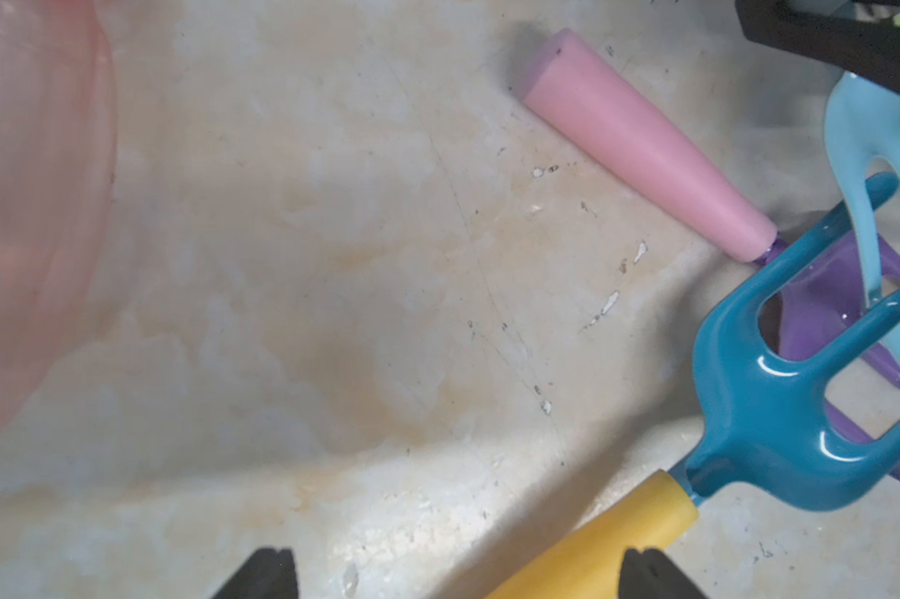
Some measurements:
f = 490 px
**Question:** State whether the gripper appears to the left or right of the pink handle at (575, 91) in the photo.
**Answer:** left

**Question:** What's the vertical direction in the image for the gripper to approach the pink handle?
**Answer:** up

